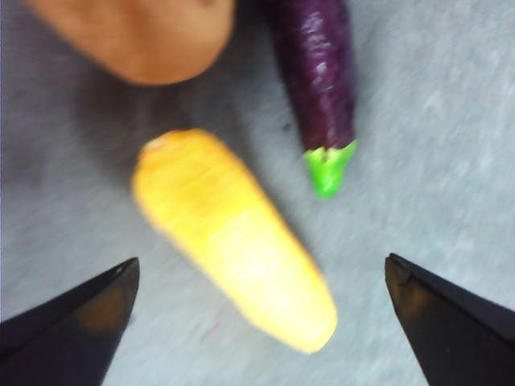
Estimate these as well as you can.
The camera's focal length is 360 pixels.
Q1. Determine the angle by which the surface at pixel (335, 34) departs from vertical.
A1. approx. 81°

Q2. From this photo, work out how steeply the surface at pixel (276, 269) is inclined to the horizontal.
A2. approx. 10°

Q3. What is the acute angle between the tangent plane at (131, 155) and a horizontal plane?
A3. approx. 0°

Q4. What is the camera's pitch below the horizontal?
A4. approx. 69°

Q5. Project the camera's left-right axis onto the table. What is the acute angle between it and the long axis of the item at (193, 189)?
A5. approx. 50°

